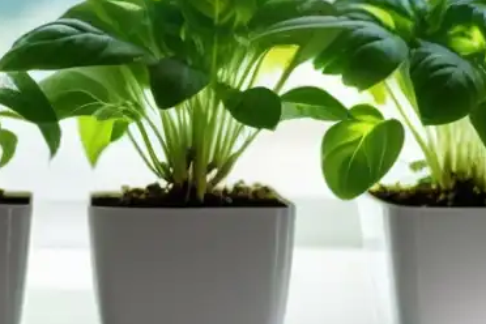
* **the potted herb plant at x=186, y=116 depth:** 108.3 centimetres
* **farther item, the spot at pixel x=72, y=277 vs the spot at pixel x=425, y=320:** the spot at pixel x=72, y=277
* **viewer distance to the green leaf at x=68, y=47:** 101.4 centimetres
